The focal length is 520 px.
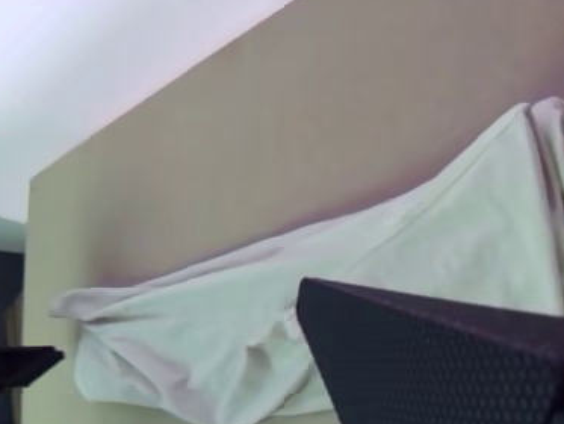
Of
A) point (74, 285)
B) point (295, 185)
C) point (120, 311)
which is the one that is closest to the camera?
point (295, 185)

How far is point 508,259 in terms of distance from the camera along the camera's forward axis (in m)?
0.291

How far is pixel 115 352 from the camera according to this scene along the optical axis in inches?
23.62

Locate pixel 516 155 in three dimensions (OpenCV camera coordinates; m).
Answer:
(0.136, -0.028, 0.275)

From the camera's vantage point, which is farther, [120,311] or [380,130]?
[120,311]

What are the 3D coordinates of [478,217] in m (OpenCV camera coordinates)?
(0.125, 0.006, 0.310)

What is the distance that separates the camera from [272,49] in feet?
1.595

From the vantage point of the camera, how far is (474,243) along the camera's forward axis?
31.2 centimetres

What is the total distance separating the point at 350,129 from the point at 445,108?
87mm

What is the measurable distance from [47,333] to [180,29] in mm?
542

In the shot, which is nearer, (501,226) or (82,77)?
(501,226)

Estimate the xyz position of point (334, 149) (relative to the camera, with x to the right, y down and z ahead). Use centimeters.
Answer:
(4.4, -5.0, 42.3)

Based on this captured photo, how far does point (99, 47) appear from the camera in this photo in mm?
553

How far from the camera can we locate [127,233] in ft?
2.068

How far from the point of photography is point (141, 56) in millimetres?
586

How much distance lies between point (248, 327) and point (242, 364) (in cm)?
3.4

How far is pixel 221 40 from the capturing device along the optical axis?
56.6 centimetres

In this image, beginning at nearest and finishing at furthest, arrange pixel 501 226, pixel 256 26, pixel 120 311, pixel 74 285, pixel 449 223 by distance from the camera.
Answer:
pixel 501 226
pixel 449 223
pixel 256 26
pixel 120 311
pixel 74 285

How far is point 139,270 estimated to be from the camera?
0.603 meters

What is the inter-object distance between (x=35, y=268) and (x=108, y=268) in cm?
26.8

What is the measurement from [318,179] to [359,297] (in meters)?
0.347

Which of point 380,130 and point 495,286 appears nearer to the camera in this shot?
point 495,286

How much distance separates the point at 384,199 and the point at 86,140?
53.4 centimetres
